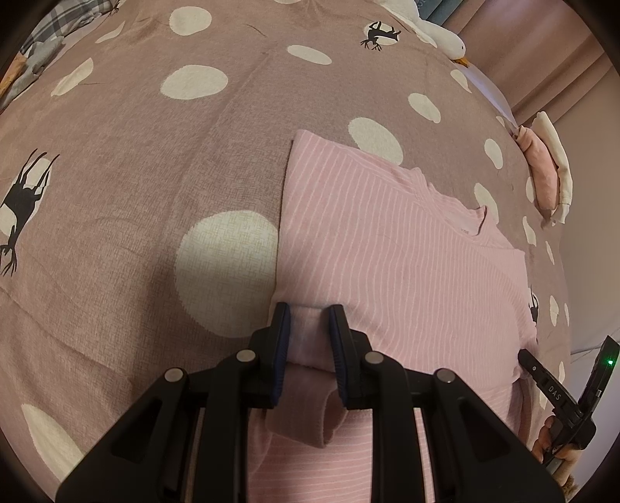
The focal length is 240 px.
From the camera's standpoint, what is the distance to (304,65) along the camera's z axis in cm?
23.3

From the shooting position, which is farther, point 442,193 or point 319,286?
point 442,193

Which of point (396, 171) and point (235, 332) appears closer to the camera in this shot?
point (235, 332)

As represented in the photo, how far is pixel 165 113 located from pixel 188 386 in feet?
0.629

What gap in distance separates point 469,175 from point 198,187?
34.5 cm

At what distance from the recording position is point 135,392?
0.253 feet

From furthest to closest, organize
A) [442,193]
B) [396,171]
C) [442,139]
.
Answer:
[442,139], [442,193], [396,171]

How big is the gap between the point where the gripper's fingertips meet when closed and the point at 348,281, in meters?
0.029

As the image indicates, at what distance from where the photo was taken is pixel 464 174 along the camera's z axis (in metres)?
0.274

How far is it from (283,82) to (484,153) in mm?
393

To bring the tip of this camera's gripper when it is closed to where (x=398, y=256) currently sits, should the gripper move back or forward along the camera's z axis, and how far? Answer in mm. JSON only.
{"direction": "forward", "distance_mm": 30}

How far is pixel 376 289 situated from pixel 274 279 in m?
0.062

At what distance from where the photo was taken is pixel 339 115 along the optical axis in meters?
0.210

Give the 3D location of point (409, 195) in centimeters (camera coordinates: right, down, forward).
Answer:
(8.8, -5.1, 19.5)

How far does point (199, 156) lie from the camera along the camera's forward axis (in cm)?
13.7

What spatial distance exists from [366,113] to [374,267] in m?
0.189

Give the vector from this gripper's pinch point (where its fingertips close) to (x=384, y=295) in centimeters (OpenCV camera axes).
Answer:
(4.6, -0.9, 1.2)

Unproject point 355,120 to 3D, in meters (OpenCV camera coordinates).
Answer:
(0.046, -0.138, 0.217)

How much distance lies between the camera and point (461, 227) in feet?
0.700

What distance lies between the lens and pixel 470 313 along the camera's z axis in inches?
6.80

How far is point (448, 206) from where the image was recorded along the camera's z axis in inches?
8.50

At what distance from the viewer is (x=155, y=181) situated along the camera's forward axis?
0.120 m

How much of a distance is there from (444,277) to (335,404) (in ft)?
0.447

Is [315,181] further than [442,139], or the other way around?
[442,139]

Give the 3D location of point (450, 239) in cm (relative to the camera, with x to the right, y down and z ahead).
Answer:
(13.0, -1.3, 19.4)

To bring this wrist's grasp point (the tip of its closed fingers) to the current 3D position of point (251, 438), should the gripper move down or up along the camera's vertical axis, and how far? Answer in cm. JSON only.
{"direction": "down", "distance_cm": 5.8}

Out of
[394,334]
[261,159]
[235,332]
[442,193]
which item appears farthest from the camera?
[442,193]
